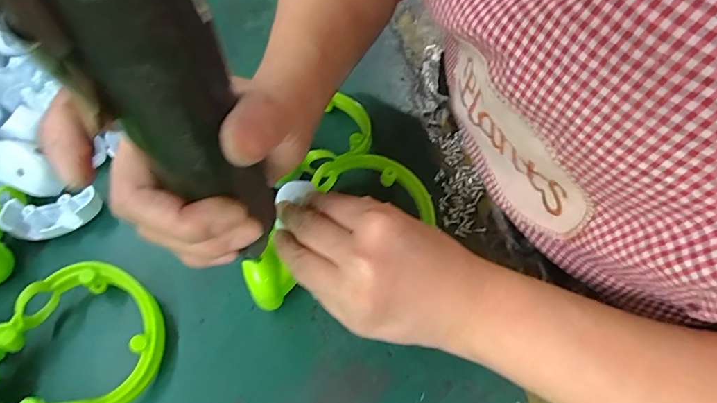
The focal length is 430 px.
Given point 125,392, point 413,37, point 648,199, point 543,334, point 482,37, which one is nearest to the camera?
point 648,199

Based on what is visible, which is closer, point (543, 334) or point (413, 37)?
point (543, 334)

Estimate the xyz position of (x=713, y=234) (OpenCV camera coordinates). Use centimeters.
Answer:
(12.5, 1.2, 15.8)

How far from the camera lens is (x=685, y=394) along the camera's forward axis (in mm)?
186

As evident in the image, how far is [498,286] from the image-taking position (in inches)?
9.01

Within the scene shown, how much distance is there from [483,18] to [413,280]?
12.3cm

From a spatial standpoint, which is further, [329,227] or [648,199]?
[329,227]

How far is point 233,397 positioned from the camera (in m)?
0.26

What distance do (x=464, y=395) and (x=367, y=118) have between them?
21.2 centimetres

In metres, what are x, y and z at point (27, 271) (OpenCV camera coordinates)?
(-0.243, 0.051, 0.307)

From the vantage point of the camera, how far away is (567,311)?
0.22 meters

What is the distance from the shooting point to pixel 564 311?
0.725 feet

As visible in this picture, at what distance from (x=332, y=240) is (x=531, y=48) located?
0.404ft

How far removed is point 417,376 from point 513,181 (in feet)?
0.43

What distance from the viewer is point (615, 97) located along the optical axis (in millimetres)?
154

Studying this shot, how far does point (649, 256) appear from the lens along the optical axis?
0.595 feet

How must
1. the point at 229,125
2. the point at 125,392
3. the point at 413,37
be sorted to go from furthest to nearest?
the point at 413,37
the point at 125,392
the point at 229,125

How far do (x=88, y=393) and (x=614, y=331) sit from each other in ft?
0.99

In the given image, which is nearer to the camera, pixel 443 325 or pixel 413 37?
pixel 443 325

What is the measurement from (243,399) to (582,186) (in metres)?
0.22

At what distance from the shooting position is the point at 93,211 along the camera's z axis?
0.33 metres

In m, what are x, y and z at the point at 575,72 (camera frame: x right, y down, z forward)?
(0.078, -0.047, 0.162)

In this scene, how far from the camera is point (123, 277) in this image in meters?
0.29
